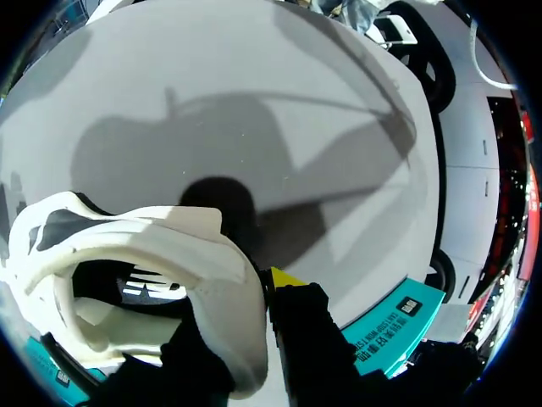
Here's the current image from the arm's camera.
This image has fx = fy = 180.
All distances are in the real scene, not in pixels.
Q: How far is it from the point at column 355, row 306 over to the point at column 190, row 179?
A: 33.9cm.
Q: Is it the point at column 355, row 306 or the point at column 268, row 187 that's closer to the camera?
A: The point at column 268, row 187.
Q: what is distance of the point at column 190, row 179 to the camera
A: 15.5cm.
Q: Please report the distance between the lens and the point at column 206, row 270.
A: 7.0cm.
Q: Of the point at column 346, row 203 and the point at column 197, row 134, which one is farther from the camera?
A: The point at column 346, row 203.
